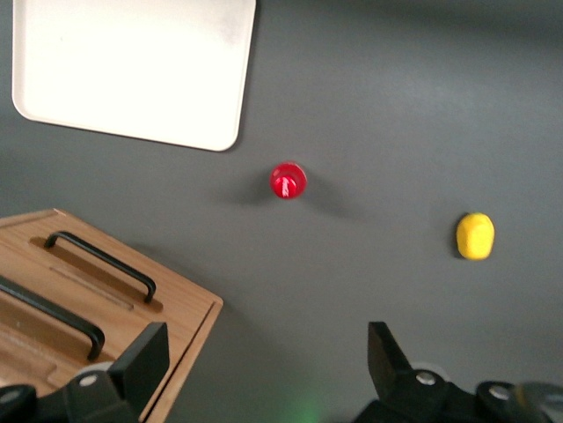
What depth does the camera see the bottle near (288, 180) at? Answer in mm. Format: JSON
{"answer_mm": 399}

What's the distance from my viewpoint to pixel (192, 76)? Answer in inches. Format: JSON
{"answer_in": 22}

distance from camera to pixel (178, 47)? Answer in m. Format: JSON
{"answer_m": 0.55}

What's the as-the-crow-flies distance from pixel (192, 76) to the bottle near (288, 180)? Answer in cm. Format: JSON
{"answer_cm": 29}

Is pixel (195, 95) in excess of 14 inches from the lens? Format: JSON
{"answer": true}

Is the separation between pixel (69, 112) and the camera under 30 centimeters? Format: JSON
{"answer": false}

